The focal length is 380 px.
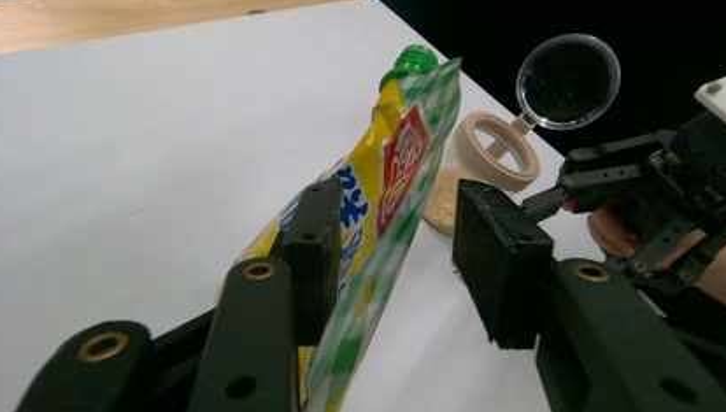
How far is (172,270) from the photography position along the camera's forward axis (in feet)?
0.78

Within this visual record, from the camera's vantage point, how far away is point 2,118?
246 mm

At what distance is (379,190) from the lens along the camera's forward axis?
129mm

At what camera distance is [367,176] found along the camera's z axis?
0.412ft

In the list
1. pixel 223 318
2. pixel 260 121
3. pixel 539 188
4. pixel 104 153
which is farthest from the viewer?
pixel 539 188

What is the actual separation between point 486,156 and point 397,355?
16.7cm

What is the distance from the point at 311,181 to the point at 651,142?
9.80 inches

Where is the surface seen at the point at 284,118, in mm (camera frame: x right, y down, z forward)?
(-75, -84, 365)

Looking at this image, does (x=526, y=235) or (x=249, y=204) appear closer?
(x=526, y=235)

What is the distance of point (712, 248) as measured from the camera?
0.692 feet

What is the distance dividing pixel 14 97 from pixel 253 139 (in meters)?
0.16

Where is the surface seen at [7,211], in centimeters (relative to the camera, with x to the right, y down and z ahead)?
(-20.4, 0.3, 21.6)

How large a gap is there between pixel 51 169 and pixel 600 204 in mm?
372

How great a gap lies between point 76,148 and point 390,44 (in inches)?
16.55

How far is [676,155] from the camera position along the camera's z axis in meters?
0.23

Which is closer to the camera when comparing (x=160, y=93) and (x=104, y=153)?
(x=104, y=153)

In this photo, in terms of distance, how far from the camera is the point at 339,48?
483 millimetres

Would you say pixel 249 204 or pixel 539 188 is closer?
pixel 249 204

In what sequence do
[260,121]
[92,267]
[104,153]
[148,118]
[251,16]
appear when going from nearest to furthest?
[92,267], [104,153], [148,118], [260,121], [251,16]

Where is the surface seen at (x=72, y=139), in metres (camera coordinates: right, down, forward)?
(-0.200, -0.046, 0.259)

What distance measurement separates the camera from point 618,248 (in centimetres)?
27.5

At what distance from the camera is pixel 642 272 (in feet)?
0.69

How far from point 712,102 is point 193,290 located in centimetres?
30.5
